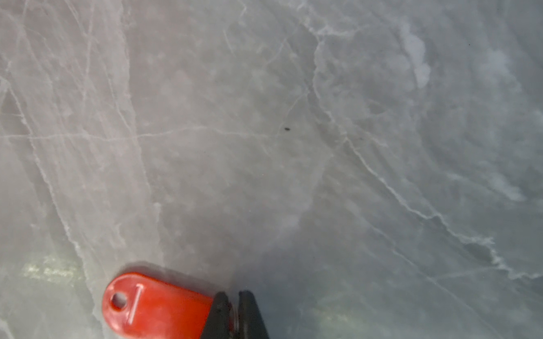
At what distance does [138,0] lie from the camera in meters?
0.098

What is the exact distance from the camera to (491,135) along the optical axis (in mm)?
117

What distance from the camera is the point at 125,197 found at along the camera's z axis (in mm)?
99

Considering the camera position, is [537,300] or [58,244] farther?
[537,300]

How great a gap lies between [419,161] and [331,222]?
0.040m

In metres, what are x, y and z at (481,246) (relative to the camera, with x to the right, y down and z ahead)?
(0.077, 0.026, 0.117)

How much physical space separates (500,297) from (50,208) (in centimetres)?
17.2

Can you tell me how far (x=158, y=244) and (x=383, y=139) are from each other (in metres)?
0.093

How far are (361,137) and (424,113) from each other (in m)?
0.026

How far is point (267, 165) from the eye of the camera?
10.6cm

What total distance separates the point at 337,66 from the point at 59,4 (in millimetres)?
112

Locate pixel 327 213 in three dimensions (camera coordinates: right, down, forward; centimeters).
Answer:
(2.0, 1.5, 10.9)

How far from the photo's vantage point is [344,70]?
109 mm

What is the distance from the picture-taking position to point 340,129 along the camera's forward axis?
0.110 metres

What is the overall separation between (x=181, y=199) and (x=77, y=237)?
0.041 meters

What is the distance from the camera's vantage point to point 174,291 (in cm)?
9.9

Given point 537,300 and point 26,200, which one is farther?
point 537,300

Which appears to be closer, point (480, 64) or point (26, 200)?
point (26, 200)

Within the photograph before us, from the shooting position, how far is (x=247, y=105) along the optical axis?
105mm

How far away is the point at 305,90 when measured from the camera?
0.107 meters

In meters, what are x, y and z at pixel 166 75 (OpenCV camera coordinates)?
(-0.041, -0.034, 0.100)
